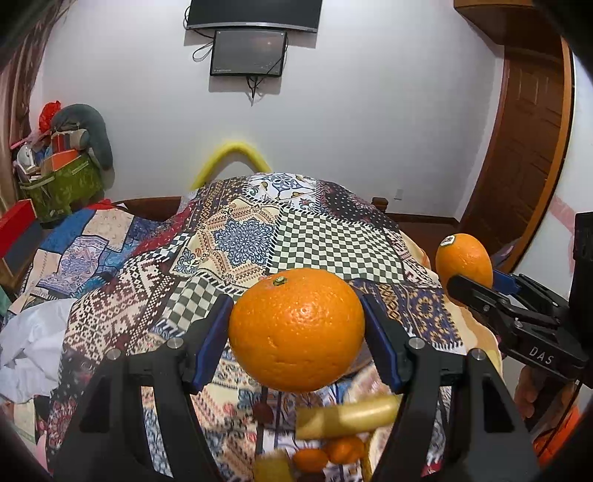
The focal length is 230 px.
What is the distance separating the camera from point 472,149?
151.4 centimetres

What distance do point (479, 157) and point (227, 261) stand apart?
91.05 inches

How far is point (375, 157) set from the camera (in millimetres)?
1469

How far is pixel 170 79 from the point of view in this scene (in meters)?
0.920

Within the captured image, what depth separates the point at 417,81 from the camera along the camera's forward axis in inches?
44.68

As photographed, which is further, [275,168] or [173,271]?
[275,168]

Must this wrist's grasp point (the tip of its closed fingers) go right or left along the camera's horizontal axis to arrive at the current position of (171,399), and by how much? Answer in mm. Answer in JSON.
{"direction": "left", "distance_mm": 36}

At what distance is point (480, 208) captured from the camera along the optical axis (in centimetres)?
158.4

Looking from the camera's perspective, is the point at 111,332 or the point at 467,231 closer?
the point at 111,332

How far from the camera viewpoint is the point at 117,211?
68.5cm

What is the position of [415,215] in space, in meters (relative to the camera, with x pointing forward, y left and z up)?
(1.863, -1.069, 0.216)

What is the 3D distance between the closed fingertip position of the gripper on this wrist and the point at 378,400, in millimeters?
151

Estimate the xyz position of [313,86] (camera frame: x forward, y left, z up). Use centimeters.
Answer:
(112.2, -9.5, 89.6)

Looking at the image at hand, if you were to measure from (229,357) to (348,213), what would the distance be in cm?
45.3

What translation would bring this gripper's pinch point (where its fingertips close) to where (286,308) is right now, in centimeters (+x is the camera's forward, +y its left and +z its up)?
(-4.3, 0.4, 0.7)

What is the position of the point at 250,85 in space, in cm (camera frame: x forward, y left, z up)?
(105.8, 26.5, 86.6)

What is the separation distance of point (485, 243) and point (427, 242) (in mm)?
630

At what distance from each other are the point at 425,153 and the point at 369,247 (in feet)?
4.945

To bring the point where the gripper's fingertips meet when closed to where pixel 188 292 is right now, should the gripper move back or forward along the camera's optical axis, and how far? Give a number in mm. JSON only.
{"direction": "forward", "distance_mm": 158}

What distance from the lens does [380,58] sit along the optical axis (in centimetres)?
103.1

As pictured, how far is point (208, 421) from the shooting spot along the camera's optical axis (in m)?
0.163

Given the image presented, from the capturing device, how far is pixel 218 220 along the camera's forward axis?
1.456 feet

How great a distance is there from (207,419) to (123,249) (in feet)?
2.286

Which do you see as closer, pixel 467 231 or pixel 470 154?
pixel 470 154

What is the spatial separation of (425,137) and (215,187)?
5.126ft

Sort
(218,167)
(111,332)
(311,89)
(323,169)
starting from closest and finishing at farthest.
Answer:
(111,332) → (311,89) → (218,167) → (323,169)

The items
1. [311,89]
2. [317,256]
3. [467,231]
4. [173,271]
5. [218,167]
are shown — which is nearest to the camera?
[173,271]
